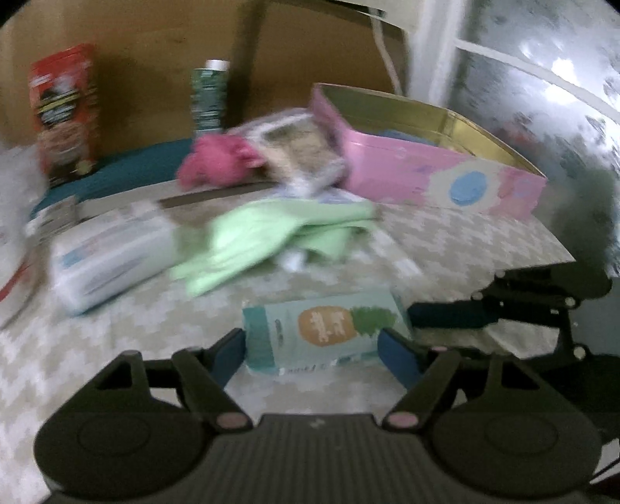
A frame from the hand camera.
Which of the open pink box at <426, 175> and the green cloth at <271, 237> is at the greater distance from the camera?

The open pink box.

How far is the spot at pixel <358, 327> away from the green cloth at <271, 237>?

7.5 centimeters.

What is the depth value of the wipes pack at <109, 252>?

14.2 centimeters.

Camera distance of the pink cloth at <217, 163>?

24.1 centimeters.

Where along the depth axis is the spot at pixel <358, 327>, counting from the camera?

15.6 centimeters.

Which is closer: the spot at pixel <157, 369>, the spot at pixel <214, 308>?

The spot at pixel <157, 369>.

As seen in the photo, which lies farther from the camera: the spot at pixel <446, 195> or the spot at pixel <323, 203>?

The spot at pixel <446, 195>.

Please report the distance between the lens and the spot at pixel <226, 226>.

20.4 centimeters.

